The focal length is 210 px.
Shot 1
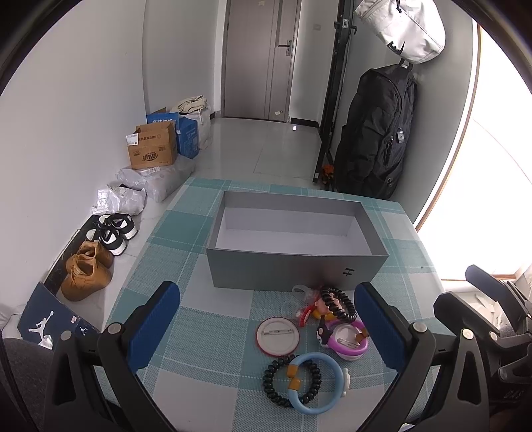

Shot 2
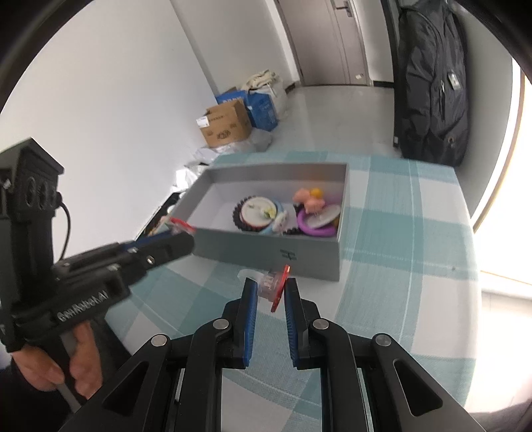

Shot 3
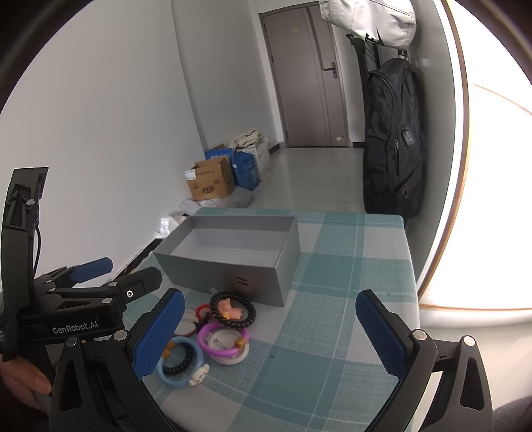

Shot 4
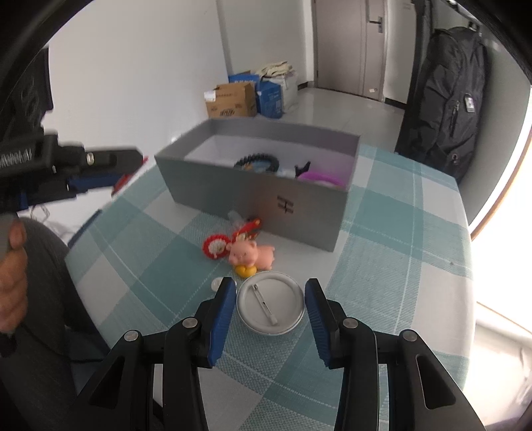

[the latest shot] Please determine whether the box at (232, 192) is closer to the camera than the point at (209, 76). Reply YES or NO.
YES
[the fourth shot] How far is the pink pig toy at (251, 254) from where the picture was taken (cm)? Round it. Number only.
14
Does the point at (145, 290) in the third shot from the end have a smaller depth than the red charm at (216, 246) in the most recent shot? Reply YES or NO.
NO
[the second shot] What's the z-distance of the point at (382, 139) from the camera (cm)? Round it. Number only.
100
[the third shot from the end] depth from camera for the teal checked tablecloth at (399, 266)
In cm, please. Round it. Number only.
17
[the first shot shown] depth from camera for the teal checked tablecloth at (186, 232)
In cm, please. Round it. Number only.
27
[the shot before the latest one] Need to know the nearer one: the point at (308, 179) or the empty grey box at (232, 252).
empty grey box at (232, 252)
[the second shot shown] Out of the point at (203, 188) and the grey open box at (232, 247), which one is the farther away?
point at (203, 188)
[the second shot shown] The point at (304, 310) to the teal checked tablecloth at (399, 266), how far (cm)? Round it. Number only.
13
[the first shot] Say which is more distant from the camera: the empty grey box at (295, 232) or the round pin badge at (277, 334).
empty grey box
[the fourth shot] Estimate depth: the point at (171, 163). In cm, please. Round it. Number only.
17
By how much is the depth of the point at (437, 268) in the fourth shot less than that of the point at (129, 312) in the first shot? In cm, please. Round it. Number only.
3
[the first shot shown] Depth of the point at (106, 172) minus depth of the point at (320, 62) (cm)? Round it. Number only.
-91
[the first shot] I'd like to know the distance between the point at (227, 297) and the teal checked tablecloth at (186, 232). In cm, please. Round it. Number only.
12
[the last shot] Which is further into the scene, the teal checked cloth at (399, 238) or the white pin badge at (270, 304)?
teal checked cloth
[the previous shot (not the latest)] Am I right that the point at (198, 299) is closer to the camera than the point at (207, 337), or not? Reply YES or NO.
NO
